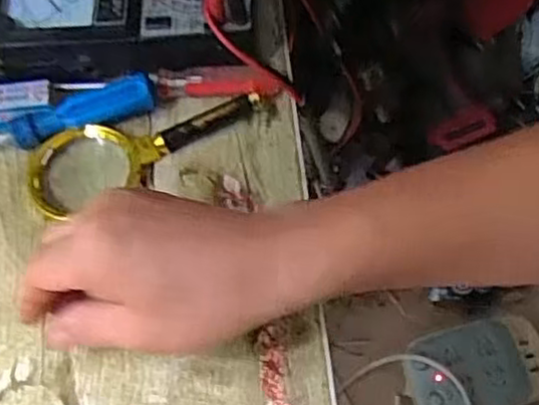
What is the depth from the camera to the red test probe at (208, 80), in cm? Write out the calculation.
Edge pixels: (155, 84), (274, 80)
Physical size parallel to the image plane ≈ 7.7 cm
Apparent size = √((274 - 155)² + (84 - 80)²) = 119 px
Focal length ≈ 700 px
Distance from the camera = focal length · physical size / apparent size = 700 · 7.7 / 119 = 45.3 cm
